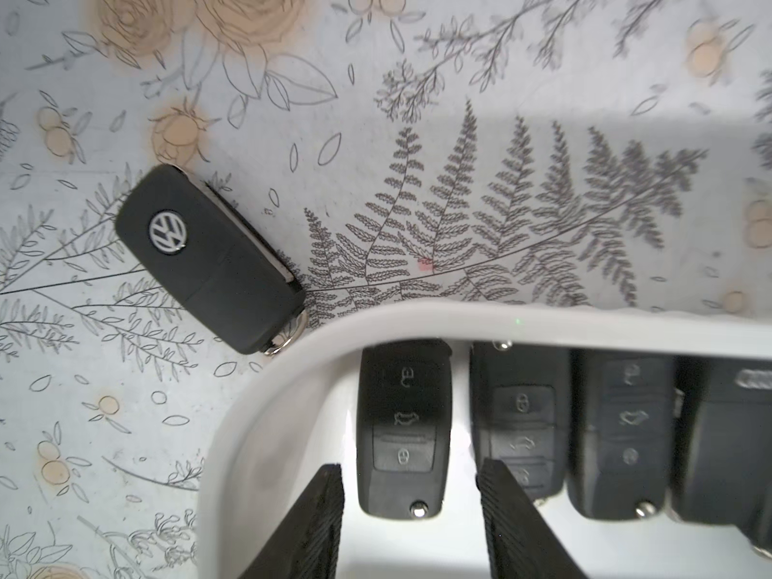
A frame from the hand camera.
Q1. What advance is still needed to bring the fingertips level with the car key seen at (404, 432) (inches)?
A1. 0.7 inches

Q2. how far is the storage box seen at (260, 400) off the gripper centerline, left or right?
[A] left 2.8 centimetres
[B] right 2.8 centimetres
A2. [A] left 2.8 centimetres

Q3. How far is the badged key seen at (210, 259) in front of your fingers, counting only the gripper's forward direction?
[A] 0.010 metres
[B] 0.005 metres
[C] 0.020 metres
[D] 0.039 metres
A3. [D] 0.039 metres

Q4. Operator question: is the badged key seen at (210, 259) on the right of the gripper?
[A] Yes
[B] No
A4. [B] No

